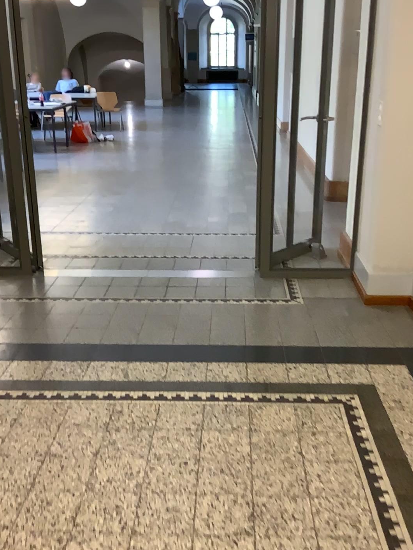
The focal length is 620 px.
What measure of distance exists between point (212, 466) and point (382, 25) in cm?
270

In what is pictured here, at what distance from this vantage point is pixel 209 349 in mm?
3349

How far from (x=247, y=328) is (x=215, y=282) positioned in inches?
30.7

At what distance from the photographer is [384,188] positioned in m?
3.73

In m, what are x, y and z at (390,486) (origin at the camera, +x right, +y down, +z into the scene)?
(0.67, 0.77, 2.28)

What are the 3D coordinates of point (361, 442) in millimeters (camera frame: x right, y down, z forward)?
(629, 680, 2539)

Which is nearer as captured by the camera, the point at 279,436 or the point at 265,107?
the point at 279,436

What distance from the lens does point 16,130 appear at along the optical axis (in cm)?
449

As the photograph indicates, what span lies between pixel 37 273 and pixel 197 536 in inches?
110

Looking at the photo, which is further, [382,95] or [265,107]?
[265,107]

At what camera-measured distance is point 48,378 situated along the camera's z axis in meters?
3.06

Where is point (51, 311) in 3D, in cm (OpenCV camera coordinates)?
(-95, 22, 383)

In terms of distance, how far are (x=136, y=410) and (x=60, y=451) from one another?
41 centimetres

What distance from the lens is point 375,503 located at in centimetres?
220

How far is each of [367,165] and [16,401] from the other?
2.58 meters

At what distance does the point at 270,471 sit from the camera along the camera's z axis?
7.82ft

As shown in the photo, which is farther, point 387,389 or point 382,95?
point 382,95

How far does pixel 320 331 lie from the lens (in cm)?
354

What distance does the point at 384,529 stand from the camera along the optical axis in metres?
2.08

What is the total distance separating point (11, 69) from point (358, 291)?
2757 millimetres

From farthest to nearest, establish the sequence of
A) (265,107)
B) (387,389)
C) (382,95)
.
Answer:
1. (265,107)
2. (382,95)
3. (387,389)

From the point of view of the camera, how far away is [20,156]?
460cm

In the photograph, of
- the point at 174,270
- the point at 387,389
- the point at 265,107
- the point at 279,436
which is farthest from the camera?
the point at 174,270
